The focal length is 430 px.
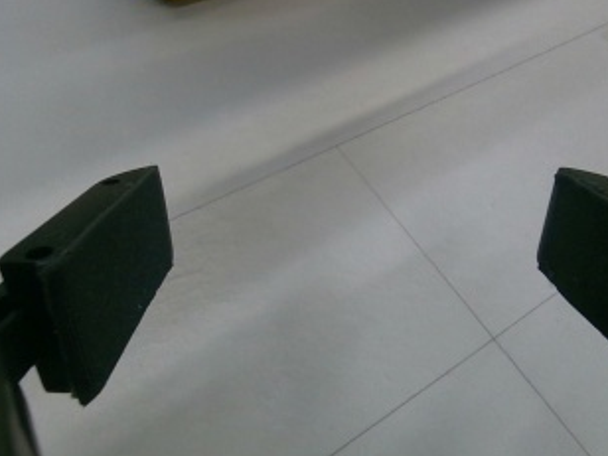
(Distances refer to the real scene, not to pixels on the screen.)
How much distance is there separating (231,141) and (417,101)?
0.08m

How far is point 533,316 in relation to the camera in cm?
13.7

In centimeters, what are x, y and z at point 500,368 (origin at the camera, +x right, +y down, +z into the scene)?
(6.1, 4.3, 12.9)

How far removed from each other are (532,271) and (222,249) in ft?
0.35

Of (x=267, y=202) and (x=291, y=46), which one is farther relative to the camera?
(x=291, y=46)

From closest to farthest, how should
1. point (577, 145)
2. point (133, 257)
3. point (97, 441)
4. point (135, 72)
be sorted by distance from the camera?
point (133, 257) → point (97, 441) → point (577, 145) → point (135, 72)

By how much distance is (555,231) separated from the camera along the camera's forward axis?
87 millimetres

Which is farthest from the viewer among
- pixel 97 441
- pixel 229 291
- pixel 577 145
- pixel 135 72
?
pixel 135 72

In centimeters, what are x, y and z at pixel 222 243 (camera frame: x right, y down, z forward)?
(-2.8, 0.5, 14.9)

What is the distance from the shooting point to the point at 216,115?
0.18 m

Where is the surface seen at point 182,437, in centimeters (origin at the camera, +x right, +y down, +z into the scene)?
(-3.3, 5.7, 11.8)

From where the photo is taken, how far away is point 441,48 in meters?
0.20

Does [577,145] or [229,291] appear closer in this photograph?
[229,291]

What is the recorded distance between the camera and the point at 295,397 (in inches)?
4.85

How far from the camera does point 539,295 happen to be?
13.9 cm

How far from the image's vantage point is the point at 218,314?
136 millimetres

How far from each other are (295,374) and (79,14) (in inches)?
8.14

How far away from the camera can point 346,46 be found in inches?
8.09

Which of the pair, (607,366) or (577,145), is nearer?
(607,366)

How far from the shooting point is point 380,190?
0.528 ft

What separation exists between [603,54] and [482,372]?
18.0 cm

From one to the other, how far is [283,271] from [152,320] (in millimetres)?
43

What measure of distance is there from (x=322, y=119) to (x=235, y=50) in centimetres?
6.1
